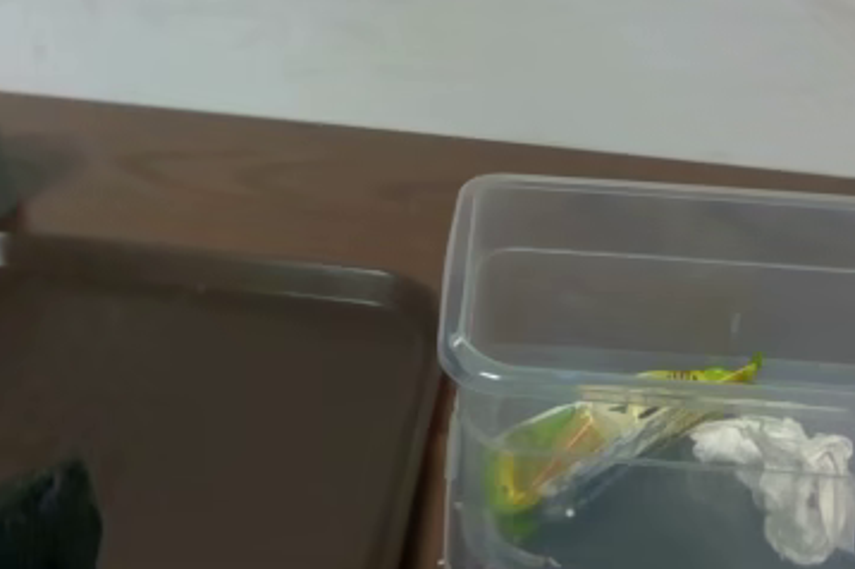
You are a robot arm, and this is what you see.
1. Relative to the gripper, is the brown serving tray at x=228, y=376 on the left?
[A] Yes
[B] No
[A] Yes
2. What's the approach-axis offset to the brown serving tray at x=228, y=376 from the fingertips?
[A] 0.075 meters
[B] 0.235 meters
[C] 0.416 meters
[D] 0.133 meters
[B] 0.235 meters
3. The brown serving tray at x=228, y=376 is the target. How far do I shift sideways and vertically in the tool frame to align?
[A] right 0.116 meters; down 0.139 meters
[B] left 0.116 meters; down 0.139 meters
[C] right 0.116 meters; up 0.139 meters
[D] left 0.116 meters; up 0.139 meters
[B] left 0.116 meters; down 0.139 meters
